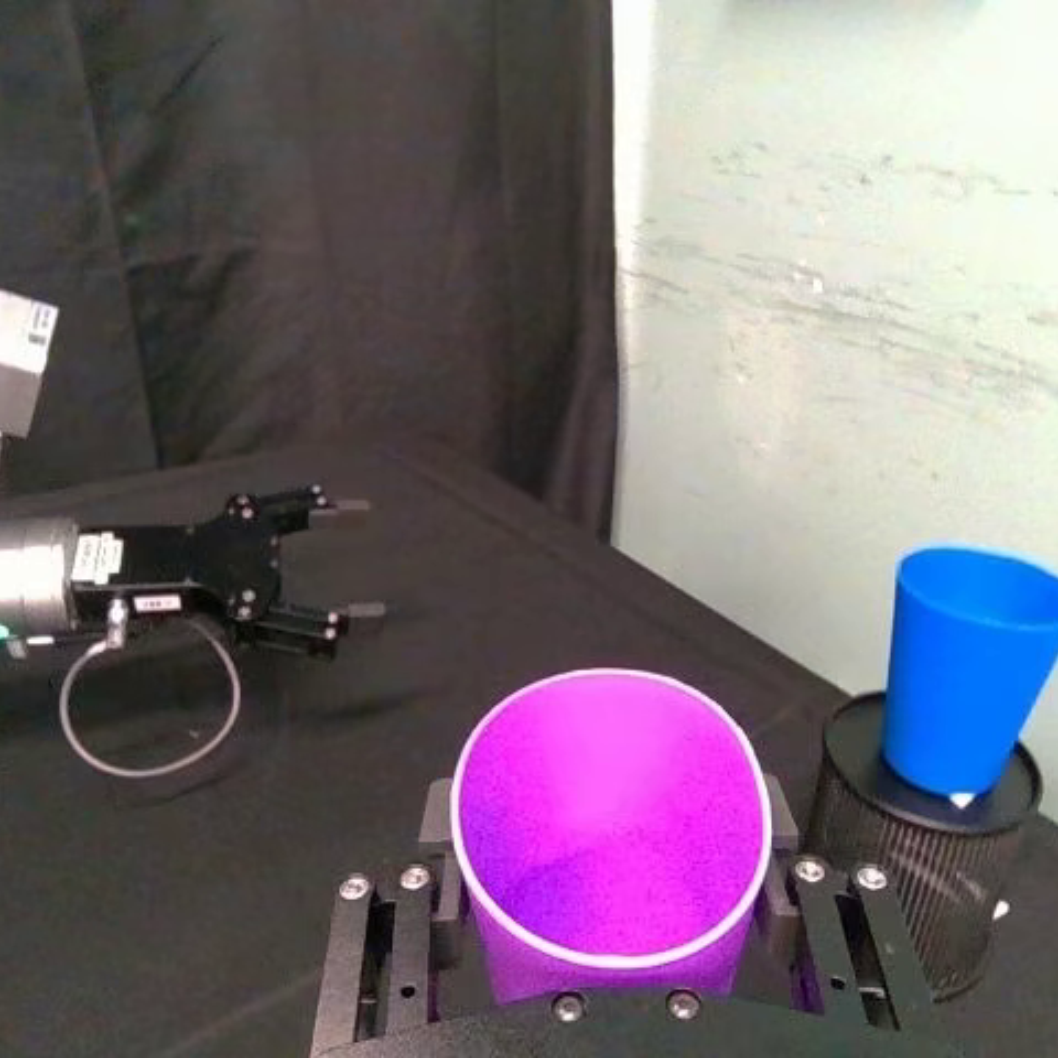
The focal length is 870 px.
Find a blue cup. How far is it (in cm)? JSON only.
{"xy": [986, 622], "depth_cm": 28.9}
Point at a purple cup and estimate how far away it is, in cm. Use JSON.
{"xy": [609, 799], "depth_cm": 17.0}
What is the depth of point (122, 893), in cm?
39.5
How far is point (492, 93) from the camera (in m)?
0.860
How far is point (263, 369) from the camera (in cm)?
86.7
